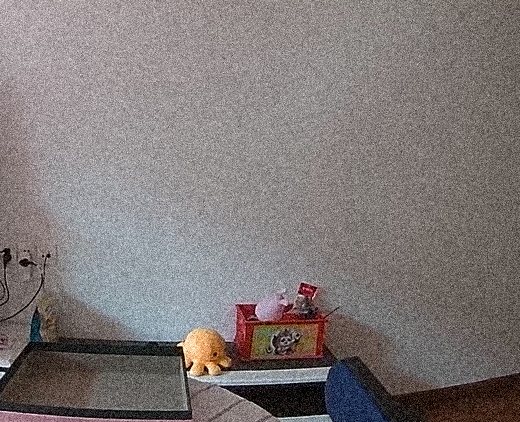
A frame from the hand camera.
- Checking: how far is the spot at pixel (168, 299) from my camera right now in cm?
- 167 cm.
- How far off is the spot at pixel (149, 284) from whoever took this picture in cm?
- 165 cm.
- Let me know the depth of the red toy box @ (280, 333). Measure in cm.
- 156 cm.
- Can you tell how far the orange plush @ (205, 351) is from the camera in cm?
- 142 cm.
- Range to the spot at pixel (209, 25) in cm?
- 168 cm.
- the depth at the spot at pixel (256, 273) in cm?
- 175 cm.
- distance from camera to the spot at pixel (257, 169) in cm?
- 174 cm.
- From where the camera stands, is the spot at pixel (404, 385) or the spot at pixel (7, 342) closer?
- The spot at pixel (7, 342).
